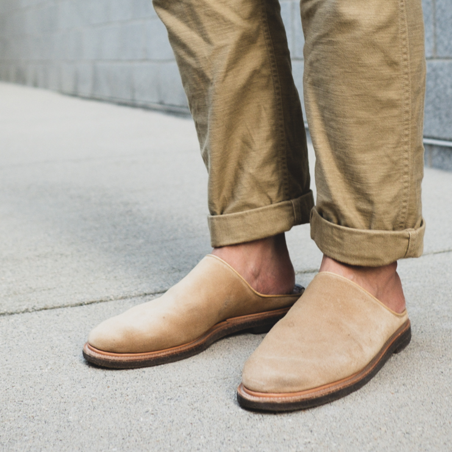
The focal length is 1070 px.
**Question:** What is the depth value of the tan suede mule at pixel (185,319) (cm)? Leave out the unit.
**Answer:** 119.2

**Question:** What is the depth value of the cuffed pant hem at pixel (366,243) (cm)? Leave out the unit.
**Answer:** 112.6

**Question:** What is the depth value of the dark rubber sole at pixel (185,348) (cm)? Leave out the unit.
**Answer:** 119.8

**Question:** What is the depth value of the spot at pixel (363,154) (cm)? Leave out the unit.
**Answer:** 111.6

